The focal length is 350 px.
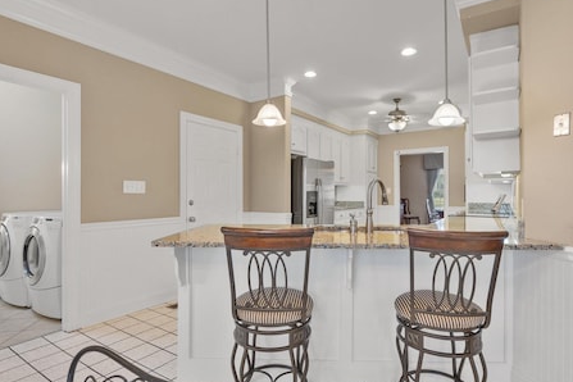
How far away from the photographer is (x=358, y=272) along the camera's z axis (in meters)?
2.08

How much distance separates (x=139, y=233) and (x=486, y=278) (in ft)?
10.00

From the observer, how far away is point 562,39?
69.9 inches

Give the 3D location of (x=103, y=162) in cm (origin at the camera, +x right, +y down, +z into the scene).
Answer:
(-165, -26, 326)

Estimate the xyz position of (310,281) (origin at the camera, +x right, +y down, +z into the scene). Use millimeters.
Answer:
(153, 549, 2099)

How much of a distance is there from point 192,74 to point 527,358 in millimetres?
3990

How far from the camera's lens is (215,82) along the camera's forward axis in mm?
4368

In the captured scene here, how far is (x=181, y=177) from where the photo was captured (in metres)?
3.99

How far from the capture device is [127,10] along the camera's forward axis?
299cm

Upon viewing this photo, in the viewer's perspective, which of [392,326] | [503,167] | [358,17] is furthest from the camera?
[358,17]

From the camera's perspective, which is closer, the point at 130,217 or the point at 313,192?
the point at 130,217

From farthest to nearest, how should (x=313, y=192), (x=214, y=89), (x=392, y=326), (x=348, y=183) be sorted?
1. (x=348, y=183)
2. (x=313, y=192)
3. (x=214, y=89)
4. (x=392, y=326)

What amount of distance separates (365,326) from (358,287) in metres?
0.23

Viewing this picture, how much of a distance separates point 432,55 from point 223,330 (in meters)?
3.42

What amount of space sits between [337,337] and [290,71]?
10.5 feet

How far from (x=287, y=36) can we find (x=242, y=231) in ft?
7.95

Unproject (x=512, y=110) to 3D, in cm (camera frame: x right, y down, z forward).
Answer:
(159, -56, 235)

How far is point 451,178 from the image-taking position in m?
6.21

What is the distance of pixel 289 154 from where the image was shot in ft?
15.6

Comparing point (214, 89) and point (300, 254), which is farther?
point (214, 89)

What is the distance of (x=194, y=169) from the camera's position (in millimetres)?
4119

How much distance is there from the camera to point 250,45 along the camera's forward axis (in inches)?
141

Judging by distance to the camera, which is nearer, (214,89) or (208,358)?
(208,358)
